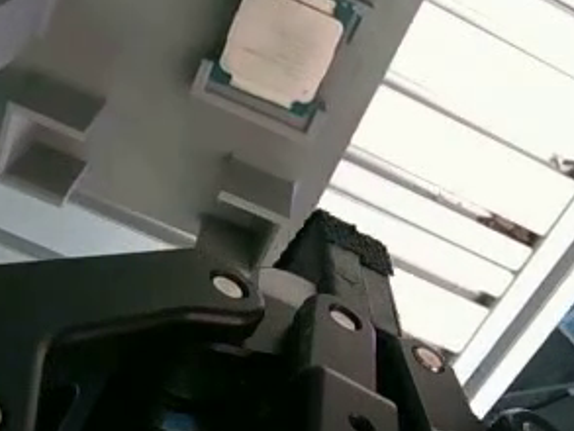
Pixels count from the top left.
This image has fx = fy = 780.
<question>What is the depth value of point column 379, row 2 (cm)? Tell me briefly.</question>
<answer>The z-distance from the camera to point column 379, row 2 is 33.3 cm.</answer>
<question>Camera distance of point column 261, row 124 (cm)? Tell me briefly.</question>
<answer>Point column 261, row 124 lies at roughly 34.7 cm from the camera.</answer>
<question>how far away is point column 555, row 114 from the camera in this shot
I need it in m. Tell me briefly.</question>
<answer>Point column 555, row 114 sits 0.359 m from the camera.</answer>
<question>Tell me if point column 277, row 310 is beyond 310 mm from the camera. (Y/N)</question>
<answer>N</answer>
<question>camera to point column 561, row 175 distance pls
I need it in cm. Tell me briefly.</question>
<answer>The range from the camera to point column 561, row 175 is 37.1 cm.</answer>
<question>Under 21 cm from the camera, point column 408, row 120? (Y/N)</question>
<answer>N</answer>
